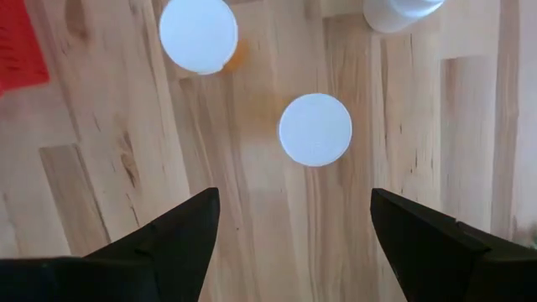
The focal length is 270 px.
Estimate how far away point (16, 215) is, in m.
0.255
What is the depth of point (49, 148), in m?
0.241
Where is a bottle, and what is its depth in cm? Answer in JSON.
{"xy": [390, 15], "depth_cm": 17.3}
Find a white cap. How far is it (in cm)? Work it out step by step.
Pixel: (315, 122)
Edge pixels: (278, 130), (351, 130)
Size in the image = 351 - 278 = 73 px
True size ≈ 4.4 cm
Depth = focal length * true size / size in the image = 270 * 4.4 / 73 = 16.3 cm
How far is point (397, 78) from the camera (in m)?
0.217
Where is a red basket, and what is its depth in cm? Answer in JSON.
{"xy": [23, 66], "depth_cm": 20.1}
